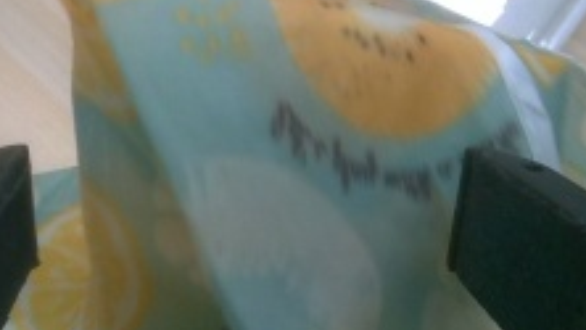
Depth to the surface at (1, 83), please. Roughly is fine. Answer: around 0.20 m
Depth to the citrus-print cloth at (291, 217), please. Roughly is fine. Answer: around 0.10 m
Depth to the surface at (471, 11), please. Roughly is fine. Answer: around 0.28 m
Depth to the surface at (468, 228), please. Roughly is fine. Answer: around 0.10 m
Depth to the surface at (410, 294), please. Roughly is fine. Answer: around 0.11 m
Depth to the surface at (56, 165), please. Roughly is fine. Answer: around 0.19 m
